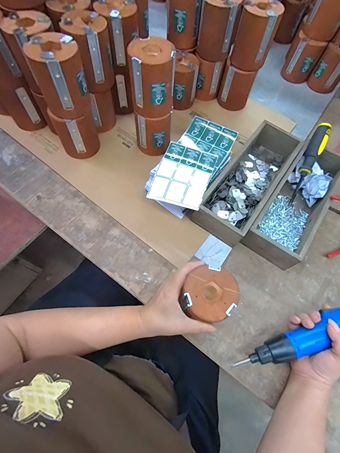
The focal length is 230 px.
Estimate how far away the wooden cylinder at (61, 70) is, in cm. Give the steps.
Endpoints: (43, 32), (78, 118)
Physical span ~ 16.1 cm
Span in the image = sqrt((78 - 43)**2 + (118 - 32)**2) = 93 px
Distance = focal length * physical span / span in the image = 230 * 16.1 / 93 = 39.8 cm
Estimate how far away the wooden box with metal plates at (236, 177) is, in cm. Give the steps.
Endpoints: (286, 132), (209, 233)
Physical span ~ 27.1 cm
Span in the image = sqrt((286 - 209)**2 + (233 - 132)**2) = 127 px
Distance = focal length * physical span / span in the image = 230 * 27.1 / 127 = 49.1 cm
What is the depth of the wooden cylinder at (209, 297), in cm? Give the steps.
Endpoints: (179, 294), (239, 294)
Physical span ~ 8.9 cm
Span in the image = 239 - 179 = 60 px
Distance = focal length * physical span / span in the image = 230 * 8.9 / 60 = 34.1 cm
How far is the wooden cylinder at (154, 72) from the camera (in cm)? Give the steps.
Endpoints: (151, 36), (151, 118)
Physical span ~ 15.0 cm
Span in the image = 118 - 36 = 82 px
Distance = focal length * physical span / span in the image = 230 * 15.0 / 82 = 42.1 cm
